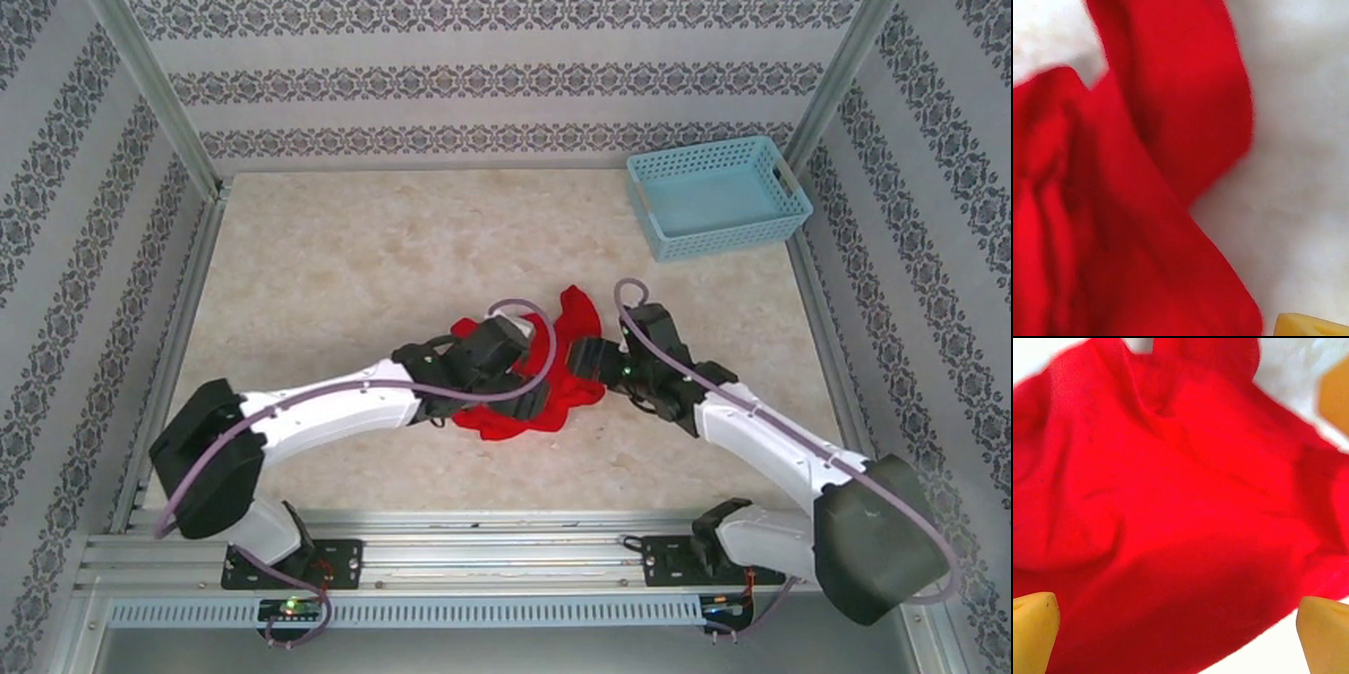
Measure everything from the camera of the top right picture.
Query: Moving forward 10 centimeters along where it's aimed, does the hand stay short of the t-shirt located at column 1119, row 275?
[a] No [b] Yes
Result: [a] No
